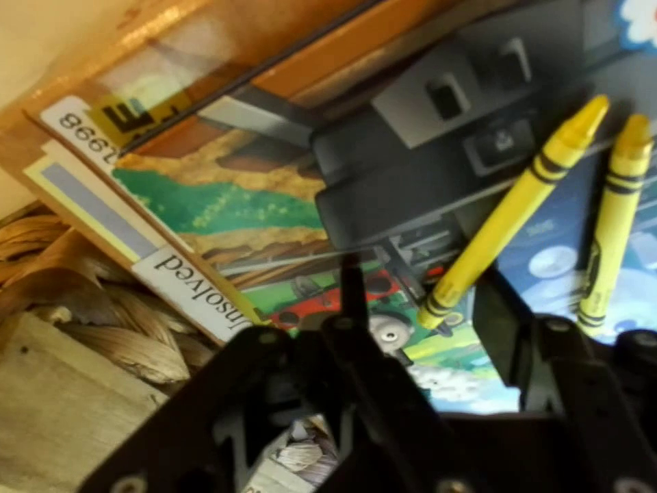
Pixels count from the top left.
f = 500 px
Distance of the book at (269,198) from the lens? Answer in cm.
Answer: 14.5 cm
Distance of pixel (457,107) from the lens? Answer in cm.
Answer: 12.5 cm
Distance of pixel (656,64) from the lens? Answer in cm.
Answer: 11.7 cm
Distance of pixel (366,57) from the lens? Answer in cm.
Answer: 11.6 cm
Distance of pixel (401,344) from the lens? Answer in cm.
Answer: 19.7 cm
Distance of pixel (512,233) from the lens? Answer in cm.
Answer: 14.6 cm
